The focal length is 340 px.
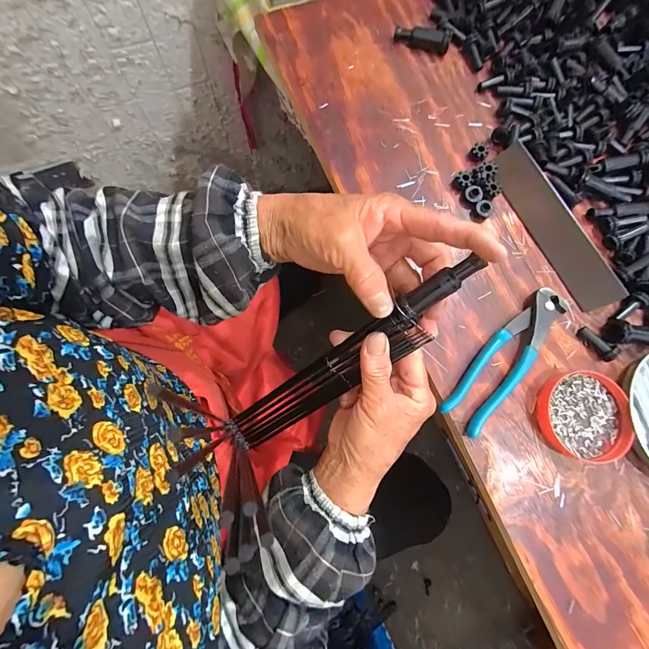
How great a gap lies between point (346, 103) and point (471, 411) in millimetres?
363

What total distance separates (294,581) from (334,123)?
0.43 metres

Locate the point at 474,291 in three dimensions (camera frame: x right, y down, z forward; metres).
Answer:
(0.153, -0.034, 0.342)

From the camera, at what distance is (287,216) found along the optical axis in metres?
0.24

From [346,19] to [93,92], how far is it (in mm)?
521

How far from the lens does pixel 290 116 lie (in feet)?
2.14

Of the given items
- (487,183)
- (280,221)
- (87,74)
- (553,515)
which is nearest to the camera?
(280,221)

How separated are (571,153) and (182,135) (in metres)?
0.80

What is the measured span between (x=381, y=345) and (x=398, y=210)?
3.81 inches

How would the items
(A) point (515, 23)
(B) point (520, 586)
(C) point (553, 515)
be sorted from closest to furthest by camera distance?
(C) point (553, 515) < (A) point (515, 23) < (B) point (520, 586)

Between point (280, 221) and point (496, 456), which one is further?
point (496, 456)

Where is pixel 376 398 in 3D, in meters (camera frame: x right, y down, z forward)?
(0.038, 0.054, 0.246)

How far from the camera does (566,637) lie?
0.28 metres

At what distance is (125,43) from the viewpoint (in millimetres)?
587

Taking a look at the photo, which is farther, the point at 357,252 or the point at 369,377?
the point at 369,377

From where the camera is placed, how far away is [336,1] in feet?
1.40

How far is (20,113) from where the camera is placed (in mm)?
620

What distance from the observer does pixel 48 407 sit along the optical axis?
17.1 cm

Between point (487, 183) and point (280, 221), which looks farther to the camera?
point (487, 183)

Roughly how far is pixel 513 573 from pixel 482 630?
0.595 feet

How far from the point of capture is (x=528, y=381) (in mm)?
321

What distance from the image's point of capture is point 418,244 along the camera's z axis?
0.25 metres

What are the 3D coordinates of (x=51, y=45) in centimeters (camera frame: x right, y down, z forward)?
(-44.4, -45.3, 54.4)
